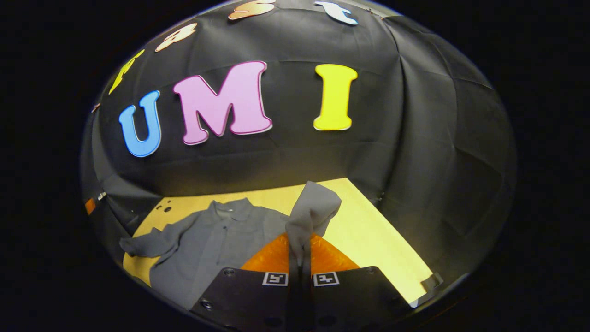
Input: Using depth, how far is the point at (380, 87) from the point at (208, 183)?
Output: Between the point at (380, 87) and the point at (208, 183), the distance is 927 mm.
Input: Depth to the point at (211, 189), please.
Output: Relative to the camera, the point at (211, 189) sits at a depth of 628 mm.
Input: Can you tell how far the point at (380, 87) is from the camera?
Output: Measured from the camera, the point at (380, 87) is 479 mm away.
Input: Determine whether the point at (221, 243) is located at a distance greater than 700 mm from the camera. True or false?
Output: false
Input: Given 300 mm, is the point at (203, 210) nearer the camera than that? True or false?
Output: false
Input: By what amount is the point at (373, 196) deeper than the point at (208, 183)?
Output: The point at (373, 196) is more remote from the camera than the point at (208, 183) by 128 mm.
